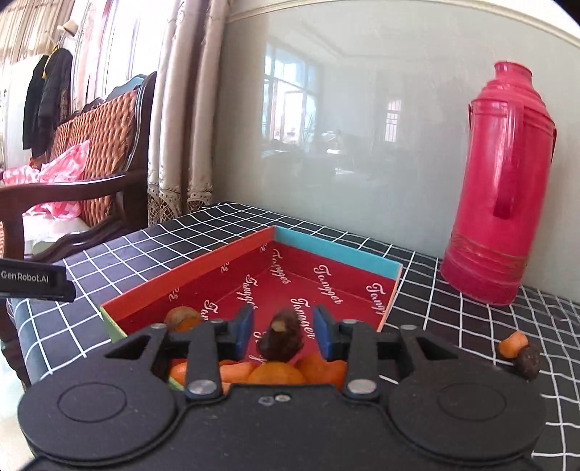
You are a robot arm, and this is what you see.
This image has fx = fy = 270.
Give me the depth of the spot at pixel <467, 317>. ~26.8 centimeters
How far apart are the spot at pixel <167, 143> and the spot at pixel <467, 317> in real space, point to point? ~65.9 centimeters
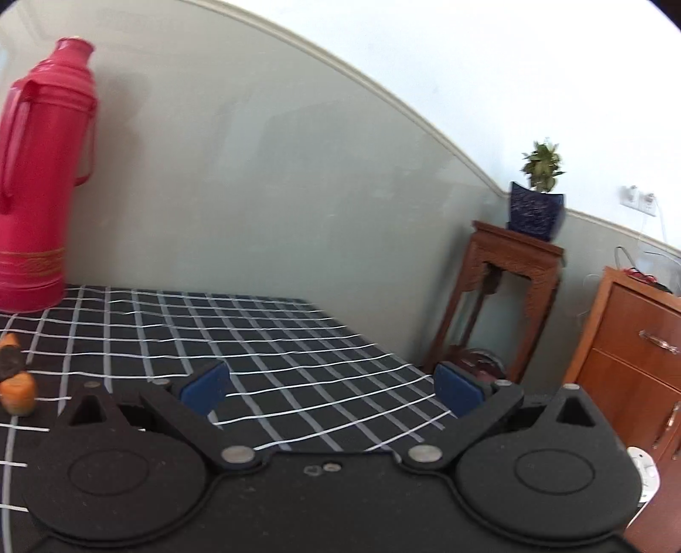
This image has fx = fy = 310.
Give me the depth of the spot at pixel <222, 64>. ~42.7 centimeters
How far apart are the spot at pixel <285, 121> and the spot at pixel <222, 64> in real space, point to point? ~17.3 centimeters
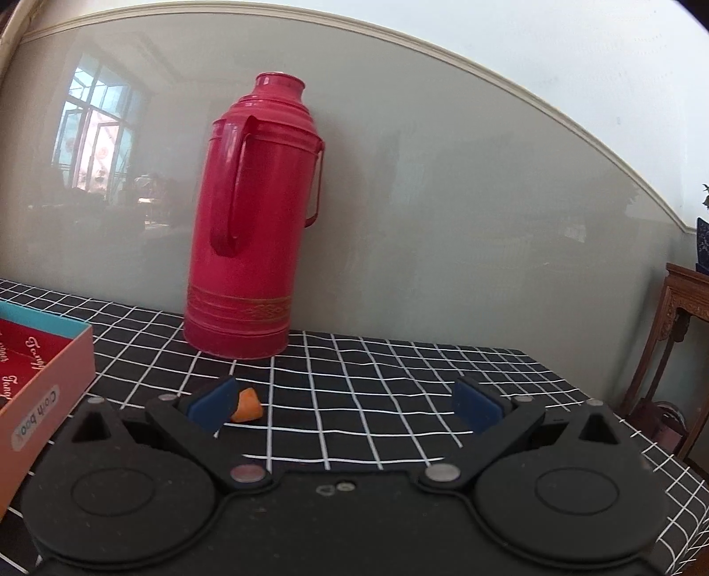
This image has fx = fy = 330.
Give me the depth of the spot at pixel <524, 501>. ~4.4 centimeters
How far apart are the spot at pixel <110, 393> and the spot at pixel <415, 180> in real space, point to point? ~51.5 centimeters
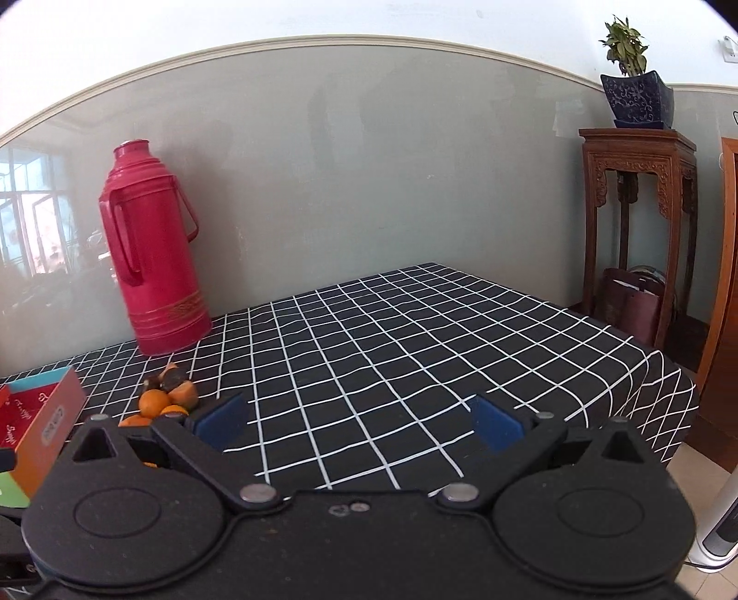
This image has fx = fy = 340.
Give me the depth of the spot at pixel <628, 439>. ~6.5 centimeters
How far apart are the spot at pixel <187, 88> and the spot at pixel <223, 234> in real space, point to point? ~31.4 centimeters
